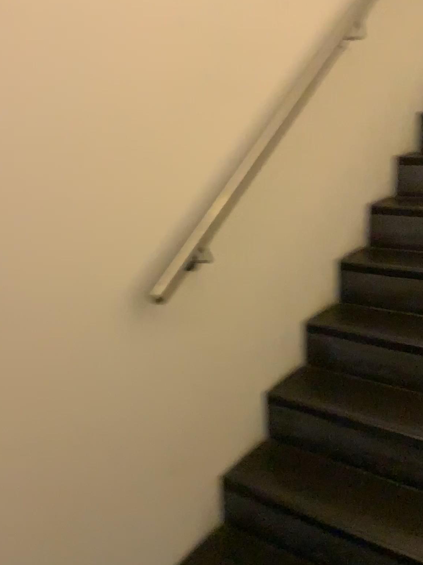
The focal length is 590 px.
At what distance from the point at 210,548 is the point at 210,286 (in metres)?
0.78

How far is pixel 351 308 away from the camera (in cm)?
221

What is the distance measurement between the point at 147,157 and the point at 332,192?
1.01 m

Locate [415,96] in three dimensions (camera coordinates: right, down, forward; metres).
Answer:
(0.96, -0.87, 2.78)

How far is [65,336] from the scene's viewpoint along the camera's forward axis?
4.11 feet

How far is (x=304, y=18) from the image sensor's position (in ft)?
6.12

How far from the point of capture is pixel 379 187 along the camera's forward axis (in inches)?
99.7

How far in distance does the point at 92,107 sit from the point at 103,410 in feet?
2.23

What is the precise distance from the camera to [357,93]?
2.27 meters

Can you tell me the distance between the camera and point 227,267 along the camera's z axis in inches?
67.3

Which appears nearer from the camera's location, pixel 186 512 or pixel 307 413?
pixel 186 512

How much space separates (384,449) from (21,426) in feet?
3.51

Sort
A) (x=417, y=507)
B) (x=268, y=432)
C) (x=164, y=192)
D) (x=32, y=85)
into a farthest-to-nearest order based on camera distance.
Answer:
1. (x=268, y=432)
2. (x=417, y=507)
3. (x=164, y=192)
4. (x=32, y=85)

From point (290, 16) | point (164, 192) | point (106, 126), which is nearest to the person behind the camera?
point (106, 126)

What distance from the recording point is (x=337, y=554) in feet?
5.21

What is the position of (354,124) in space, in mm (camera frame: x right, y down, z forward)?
(552, -612, 2280)

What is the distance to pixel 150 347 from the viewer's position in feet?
4.87

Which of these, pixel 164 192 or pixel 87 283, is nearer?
pixel 87 283

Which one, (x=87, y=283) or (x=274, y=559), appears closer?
(x=87, y=283)

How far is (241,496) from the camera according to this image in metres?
1.78

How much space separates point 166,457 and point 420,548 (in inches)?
27.2

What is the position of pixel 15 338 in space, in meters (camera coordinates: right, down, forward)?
(-0.38, 0.11, 1.15)

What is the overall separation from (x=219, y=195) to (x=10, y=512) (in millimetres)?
883
